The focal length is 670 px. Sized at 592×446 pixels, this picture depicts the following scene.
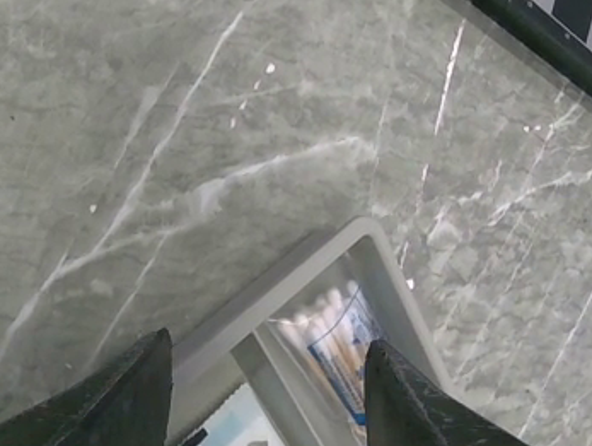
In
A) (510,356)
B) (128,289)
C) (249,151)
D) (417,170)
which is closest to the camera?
(128,289)

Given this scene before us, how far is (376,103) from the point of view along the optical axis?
1.041ft

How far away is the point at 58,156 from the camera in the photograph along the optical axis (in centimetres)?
23.5

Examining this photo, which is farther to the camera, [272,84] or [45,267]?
[272,84]

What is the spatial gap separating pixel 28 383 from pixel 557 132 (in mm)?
321

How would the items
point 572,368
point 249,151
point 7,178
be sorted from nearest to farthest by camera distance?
point 7,178 < point 249,151 < point 572,368

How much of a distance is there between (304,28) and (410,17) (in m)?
0.063

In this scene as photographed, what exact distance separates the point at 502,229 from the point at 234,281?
17.4 centimetres

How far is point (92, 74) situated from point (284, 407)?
0.157 m

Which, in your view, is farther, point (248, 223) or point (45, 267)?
point (248, 223)

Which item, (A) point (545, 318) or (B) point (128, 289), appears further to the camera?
(A) point (545, 318)

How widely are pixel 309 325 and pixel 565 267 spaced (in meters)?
0.209

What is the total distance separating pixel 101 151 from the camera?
24.3 centimetres

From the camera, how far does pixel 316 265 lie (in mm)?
258

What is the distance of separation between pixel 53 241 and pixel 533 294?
0.280m

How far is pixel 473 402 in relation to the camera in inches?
14.57

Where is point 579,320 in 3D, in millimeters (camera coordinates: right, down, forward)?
(183, 63, 426)

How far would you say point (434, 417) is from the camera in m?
0.094

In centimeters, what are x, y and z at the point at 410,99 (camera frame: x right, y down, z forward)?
(5.6, -5.9, 33.0)

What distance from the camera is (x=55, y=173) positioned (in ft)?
0.768

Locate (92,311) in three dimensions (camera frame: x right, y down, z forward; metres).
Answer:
(-0.075, 0.033, 0.244)

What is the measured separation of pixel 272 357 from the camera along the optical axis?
0.282m

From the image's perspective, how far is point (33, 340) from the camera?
0.232 metres
